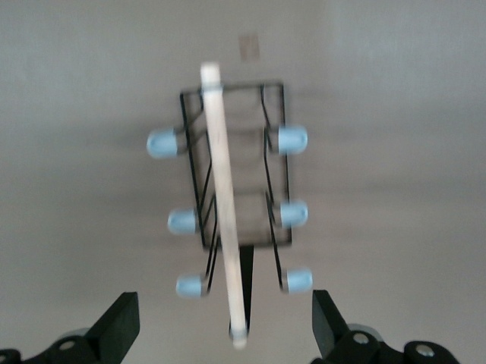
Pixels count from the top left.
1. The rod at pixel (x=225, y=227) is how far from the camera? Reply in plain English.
Roughly 23.4 centimetres.
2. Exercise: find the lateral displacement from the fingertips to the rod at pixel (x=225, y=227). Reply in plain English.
Maybe 0.5 centimetres to the left.
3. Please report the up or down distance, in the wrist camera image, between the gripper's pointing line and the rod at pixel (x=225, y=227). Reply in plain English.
Nudge it 2.2 centimetres up.
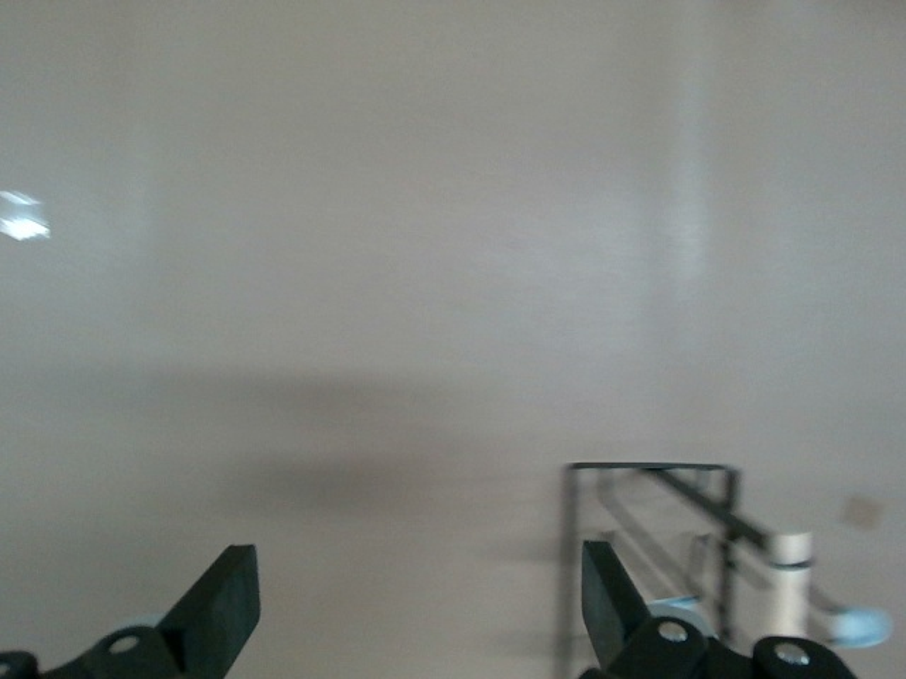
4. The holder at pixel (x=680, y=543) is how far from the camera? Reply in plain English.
Roughly 43.6 centimetres.
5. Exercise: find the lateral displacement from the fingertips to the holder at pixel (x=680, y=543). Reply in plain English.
Maybe 18.8 centimetres to the right.
